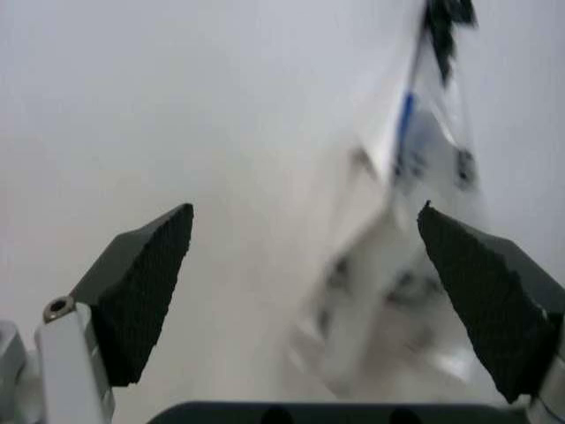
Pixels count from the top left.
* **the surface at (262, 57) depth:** 34.3 cm
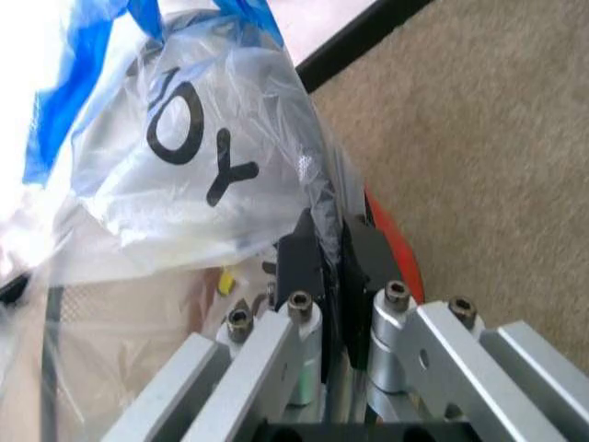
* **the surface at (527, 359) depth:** 6.6 cm
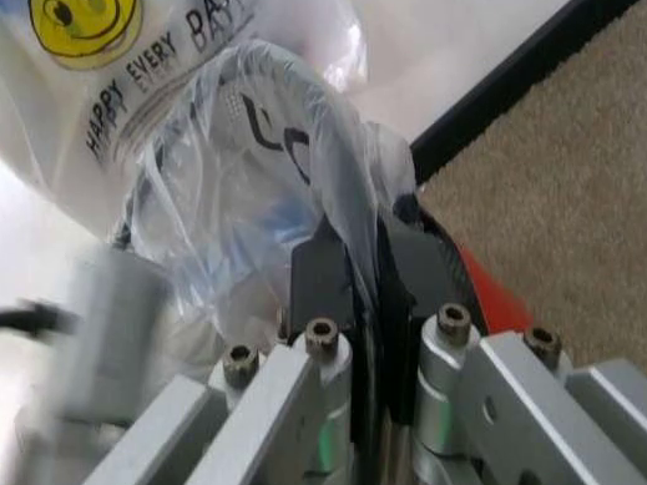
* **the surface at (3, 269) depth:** 46.1 cm
